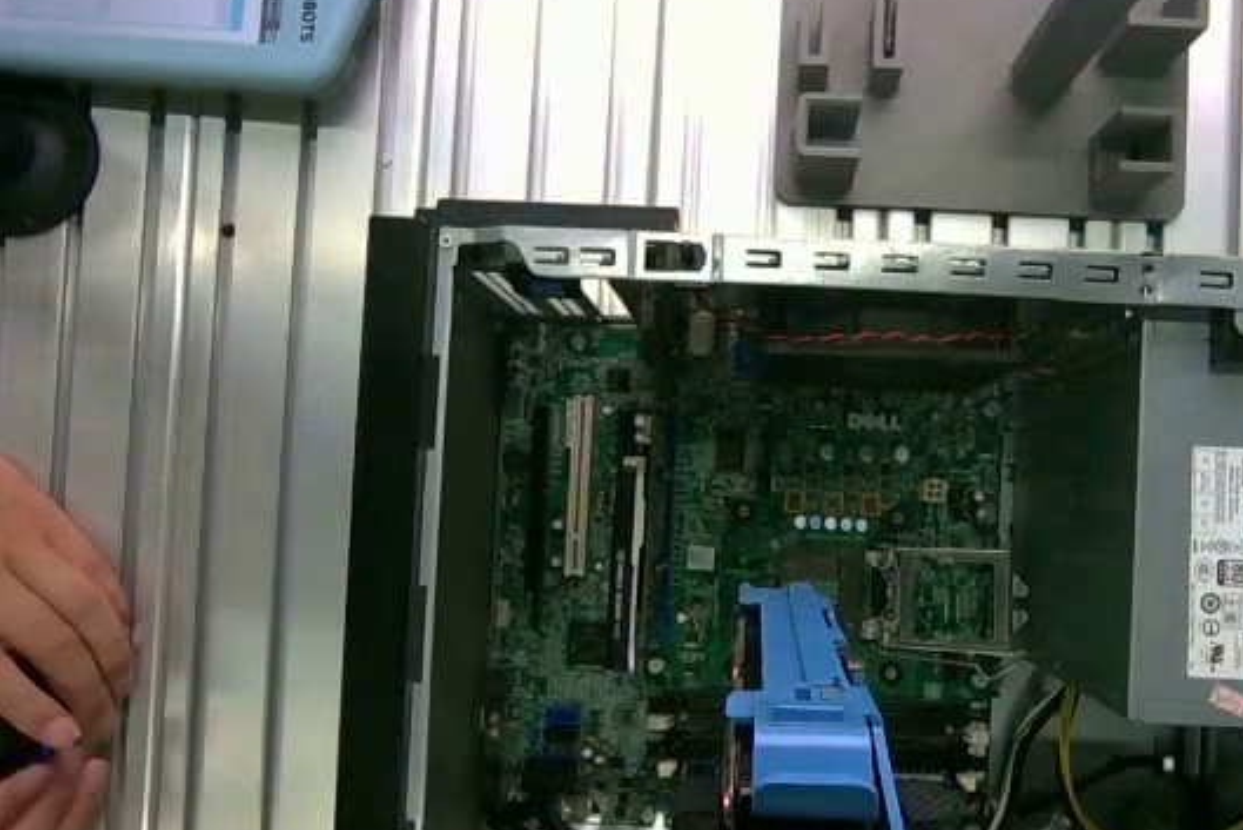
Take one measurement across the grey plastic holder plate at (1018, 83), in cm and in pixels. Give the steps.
Physical size ≈ 19.9 cm
Edges: (783, 37), (1184, 55)
Apparent size = √((1184 - 783)² + (55 - 37)²) = 401 px
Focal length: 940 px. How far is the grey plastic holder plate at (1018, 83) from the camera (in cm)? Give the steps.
Distance = focal length · physical size / apparent size = 940 · 19.9 / 401 = 46.6 cm
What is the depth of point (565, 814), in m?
0.44
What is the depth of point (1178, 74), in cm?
47.4
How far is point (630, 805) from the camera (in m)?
0.45
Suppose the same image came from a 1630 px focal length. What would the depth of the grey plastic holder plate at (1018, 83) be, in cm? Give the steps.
Distance = focal length · physical size / apparent size = 1630 · 19.9 / 401 = 80.9 cm
